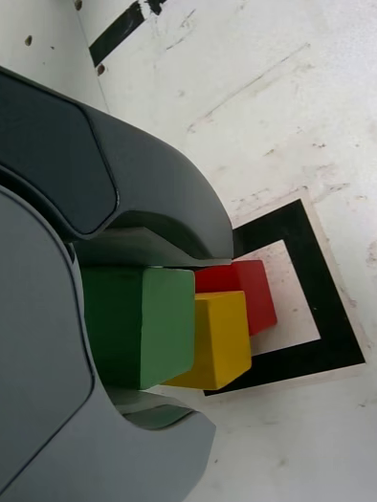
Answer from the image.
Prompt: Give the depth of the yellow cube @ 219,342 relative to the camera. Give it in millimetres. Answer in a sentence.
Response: The depth is 168 mm.

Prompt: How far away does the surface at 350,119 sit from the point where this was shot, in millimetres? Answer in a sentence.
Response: I'd say 205 mm.

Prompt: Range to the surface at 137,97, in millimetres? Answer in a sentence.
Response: Its depth is about 280 mm.

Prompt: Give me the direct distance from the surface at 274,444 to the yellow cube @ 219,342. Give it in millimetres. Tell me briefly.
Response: 108 mm

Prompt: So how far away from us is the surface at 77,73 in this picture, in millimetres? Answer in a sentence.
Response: Its depth is about 313 mm.

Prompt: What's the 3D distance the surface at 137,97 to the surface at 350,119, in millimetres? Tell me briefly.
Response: Around 154 mm, point to point.

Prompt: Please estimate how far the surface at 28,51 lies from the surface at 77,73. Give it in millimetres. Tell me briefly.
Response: 75 mm or so.

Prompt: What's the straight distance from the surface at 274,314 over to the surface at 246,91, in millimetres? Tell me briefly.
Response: About 140 mm.

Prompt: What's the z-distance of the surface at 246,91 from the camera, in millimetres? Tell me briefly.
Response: Close to 235 mm.

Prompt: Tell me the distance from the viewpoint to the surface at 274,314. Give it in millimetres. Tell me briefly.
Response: 226 mm, roughly.

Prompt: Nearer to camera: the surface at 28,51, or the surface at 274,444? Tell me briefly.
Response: Going with the surface at 274,444.

